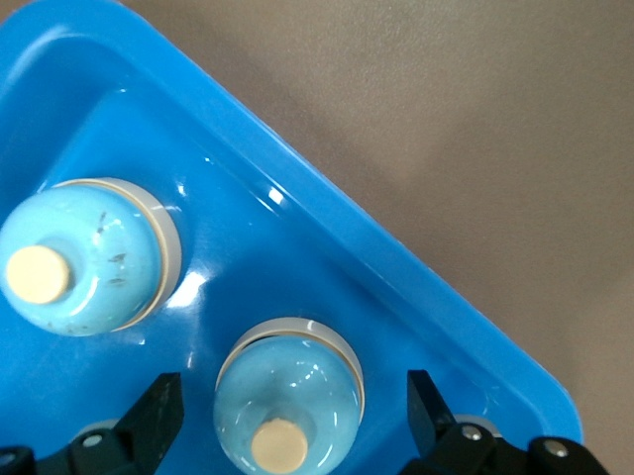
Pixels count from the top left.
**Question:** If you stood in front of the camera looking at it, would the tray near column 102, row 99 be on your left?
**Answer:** No

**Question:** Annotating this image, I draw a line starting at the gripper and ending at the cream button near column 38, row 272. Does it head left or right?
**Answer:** Left

